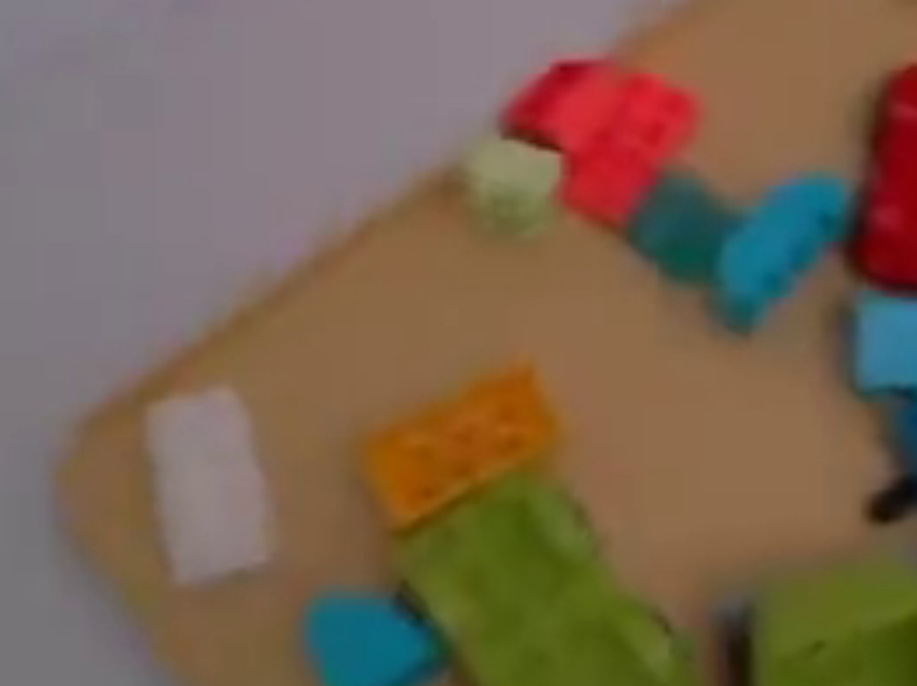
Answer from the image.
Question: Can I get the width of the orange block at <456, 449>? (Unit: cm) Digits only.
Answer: 3.2

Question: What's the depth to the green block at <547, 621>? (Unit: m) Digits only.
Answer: 0.420

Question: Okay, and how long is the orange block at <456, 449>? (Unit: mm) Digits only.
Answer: 63

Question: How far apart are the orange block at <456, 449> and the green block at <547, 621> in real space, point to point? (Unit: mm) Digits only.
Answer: 64

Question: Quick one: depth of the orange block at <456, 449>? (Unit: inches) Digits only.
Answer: 17.5

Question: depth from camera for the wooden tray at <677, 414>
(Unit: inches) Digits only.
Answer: 18.8

